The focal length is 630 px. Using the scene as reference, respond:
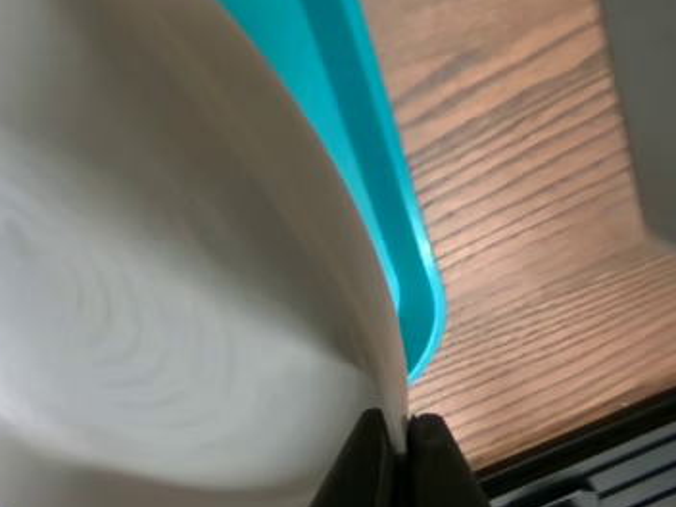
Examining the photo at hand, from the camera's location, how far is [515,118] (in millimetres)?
231

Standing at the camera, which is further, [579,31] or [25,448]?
[579,31]

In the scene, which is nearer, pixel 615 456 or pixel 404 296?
pixel 404 296

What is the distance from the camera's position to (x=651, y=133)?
22.1cm

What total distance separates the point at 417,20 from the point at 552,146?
0.244ft

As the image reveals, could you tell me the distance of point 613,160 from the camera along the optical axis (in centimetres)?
24.4

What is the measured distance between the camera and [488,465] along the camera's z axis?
1.027 feet

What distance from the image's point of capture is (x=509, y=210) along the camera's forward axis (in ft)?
0.815

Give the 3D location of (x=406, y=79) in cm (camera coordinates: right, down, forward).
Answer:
(2.5, -6.2, 21.9)

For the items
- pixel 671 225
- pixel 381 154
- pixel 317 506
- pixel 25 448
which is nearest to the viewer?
pixel 317 506

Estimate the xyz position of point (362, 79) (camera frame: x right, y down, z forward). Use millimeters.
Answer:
(8, -57, 201)

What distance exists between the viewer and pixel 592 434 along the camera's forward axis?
0.996 ft

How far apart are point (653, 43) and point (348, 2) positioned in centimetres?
10.3

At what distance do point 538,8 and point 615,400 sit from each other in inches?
7.84

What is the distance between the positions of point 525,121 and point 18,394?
0.610 ft

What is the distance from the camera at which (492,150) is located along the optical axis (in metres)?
0.236

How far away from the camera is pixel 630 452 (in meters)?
0.299

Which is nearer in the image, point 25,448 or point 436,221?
point 25,448

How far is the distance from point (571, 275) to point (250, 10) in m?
0.172

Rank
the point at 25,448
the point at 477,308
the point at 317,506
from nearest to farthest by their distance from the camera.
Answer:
the point at 317,506 < the point at 25,448 < the point at 477,308

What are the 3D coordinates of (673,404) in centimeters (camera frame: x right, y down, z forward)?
(16.9, 7.6, 30.2)

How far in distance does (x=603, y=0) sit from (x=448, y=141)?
0.245 ft

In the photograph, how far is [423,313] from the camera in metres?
0.249
